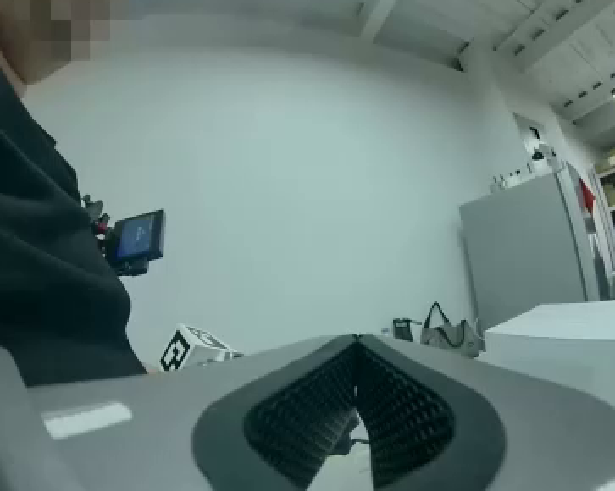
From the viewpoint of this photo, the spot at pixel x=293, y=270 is 39.3 inches away.
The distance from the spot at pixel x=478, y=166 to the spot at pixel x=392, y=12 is 45.7 inches.
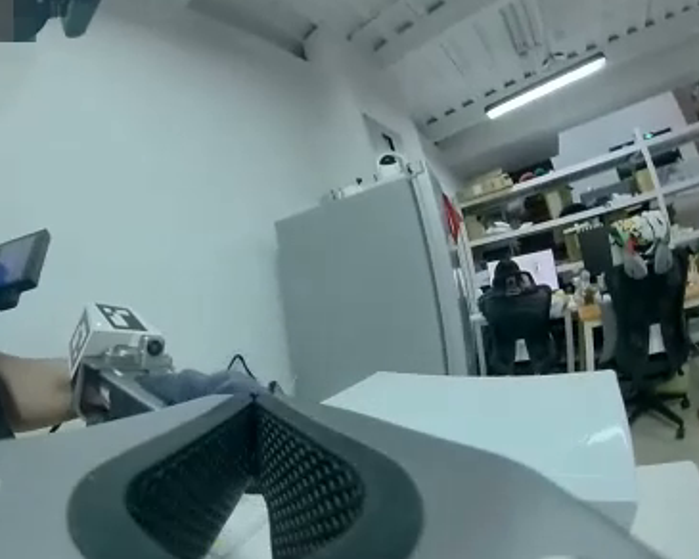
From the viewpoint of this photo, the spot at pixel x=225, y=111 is 39.2 inches away.
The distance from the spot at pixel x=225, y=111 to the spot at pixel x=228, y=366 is 39.3 inches.
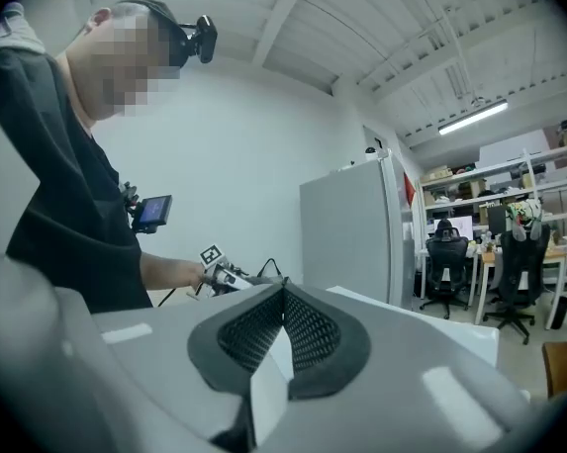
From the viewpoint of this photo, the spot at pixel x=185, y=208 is 28.1 inches away.
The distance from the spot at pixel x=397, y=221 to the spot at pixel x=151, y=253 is 43.5 inches.
